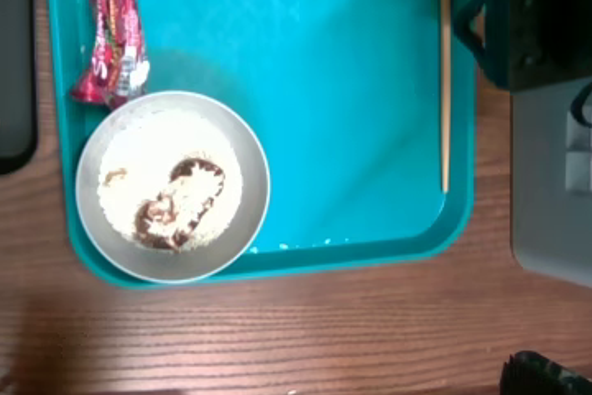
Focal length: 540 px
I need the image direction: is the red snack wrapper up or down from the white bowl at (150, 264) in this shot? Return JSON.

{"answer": "up"}

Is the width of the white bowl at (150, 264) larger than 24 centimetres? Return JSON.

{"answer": false}

